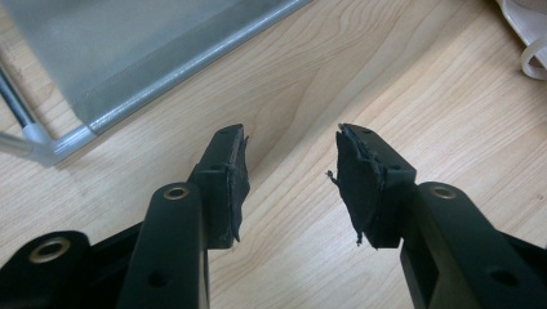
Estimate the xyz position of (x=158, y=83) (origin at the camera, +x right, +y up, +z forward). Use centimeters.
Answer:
(-7.7, 4.8, 18.7)

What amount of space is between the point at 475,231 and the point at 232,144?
7.2 cm

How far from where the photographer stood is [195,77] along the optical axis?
0.195 meters

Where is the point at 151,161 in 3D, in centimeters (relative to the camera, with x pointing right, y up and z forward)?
(-7.9, -0.5, 18.4)

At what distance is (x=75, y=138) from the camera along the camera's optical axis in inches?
6.82

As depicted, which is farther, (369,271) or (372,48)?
(372,48)

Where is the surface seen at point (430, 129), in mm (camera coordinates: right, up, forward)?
(115, 18, 203)

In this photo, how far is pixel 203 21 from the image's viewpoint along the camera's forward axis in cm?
20.1

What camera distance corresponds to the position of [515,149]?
0.205 meters

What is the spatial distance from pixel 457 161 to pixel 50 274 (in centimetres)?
23.0

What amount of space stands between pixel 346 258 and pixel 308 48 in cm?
15.0

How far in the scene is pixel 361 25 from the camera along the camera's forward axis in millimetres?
213

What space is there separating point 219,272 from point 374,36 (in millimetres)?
202

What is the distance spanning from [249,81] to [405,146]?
0.395ft

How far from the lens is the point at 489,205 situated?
0.197m

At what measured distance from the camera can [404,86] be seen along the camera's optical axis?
207 millimetres

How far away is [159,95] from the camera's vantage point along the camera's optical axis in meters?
0.190

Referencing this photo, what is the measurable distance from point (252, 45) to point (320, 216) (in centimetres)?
13.1

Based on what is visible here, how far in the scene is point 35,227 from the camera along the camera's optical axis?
17.1 centimetres

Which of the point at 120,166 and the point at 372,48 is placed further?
the point at 372,48

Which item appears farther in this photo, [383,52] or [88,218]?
[383,52]
